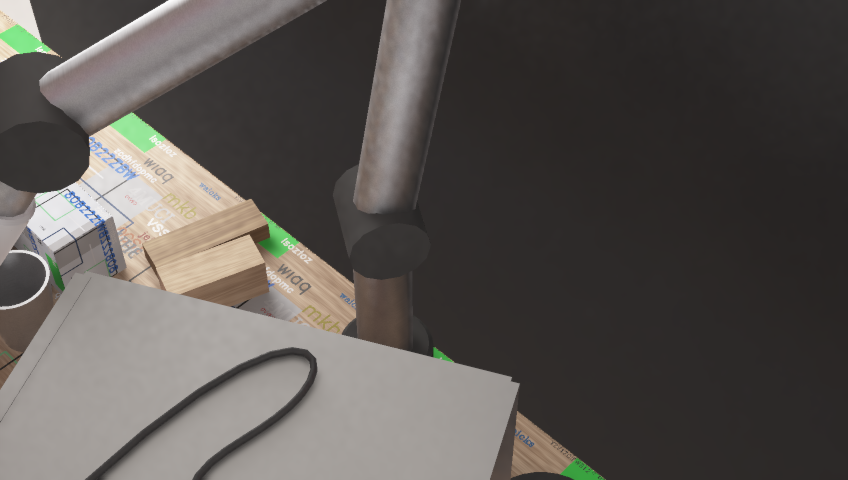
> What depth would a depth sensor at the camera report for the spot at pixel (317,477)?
Close to 70.0 cm.
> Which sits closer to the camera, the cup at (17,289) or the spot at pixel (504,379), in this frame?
the spot at pixel (504,379)
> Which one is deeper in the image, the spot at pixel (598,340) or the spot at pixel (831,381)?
The spot at pixel (598,340).
